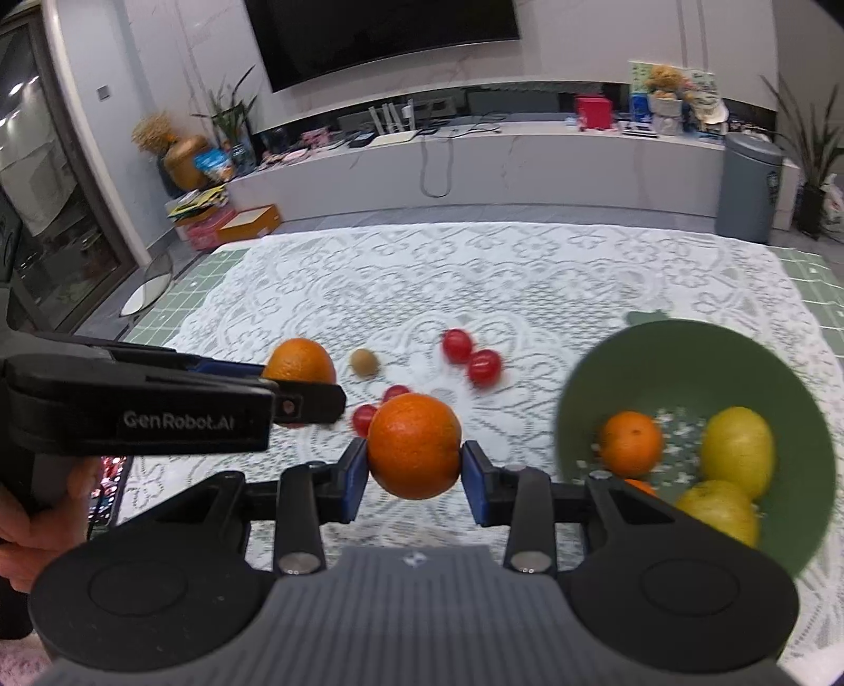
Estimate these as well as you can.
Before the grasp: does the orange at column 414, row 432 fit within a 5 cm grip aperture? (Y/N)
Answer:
Y
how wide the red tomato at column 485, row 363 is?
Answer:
roughly 2.8 cm
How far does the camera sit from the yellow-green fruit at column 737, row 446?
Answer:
roughly 18.2 cm
